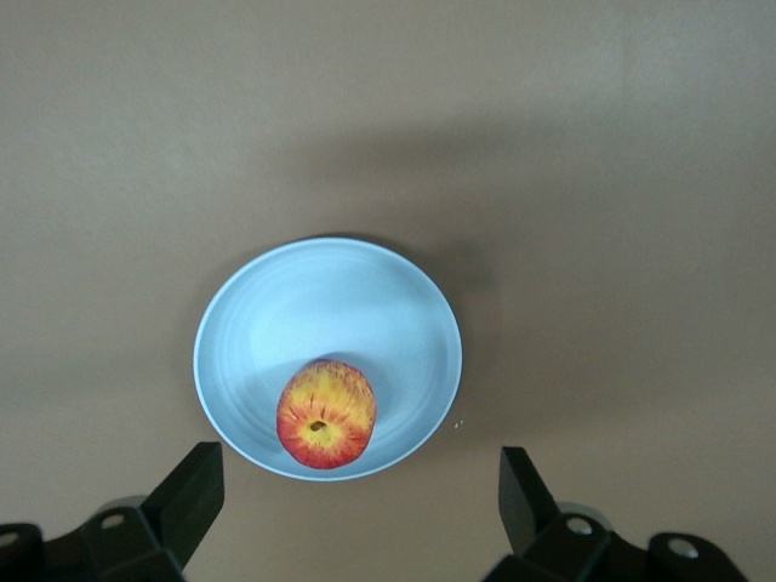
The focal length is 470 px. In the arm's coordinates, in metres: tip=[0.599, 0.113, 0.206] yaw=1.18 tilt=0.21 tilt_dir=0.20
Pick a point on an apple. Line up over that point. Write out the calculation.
Apple: pixel (327, 411)
Where the gripper would land: (346, 309)
Gap right in the image ≈ -0.016 m
Gap up in the image ≈ -0.055 m
Image right, in the arm's axes = (cos(yaw), sin(yaw)) = (cos(1.18), sin(1.18)) = (0.381, 0.925)
Image up, in the arm's axes = (-sin(yaw), cos(yaw)) = (-0.925, 0.381)
Move = gap right × image right + gap up × image up = -0.016 × (0.381, 0.925) + (-0.055) × (-0.925, 0.381) = (0.045, -0.036) m
New position = tip + move = (0.599, 0.113) + (0.045, -0.036) = (0.644, 0.077) m
Distance to move = √(0.045² + (-0.036)²) = 0.058 m
Lined up to begin with (within 0.02 m)? 0.058 ≥ 0.02, so no
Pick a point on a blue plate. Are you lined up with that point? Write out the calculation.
Blue plate: pixel (343, 300)
Where the gripper would land: (346, 309)
Gap right in the image ≈ -0.001 m
Gap up in the image ≈ 0.007 m
Image right, in the arm's axes = (cos(yaw), sin(yaw)) = (cos(1.18), sin(1.18)) = (0.381, 0.925)
Image up, in the arm's axes = (-sin(yaw), cos(yaw)) = (-0.925, 0.381)
Move = gap right × image right + gap up × image up = -0.001 × (0.381, 0.925) + 0.007 × (-0.925, 0.381) = (-0.007, 0.002) m
New position = tip + move = (0.599, 0.113) + (-0.007, 0.002) = (0.592, 0.115) m
Distance to move = √((-0.007)² + 0.002²) = 0.007 m
Lined up (within 0.02 m)? 0.007 < 0.02, so yes
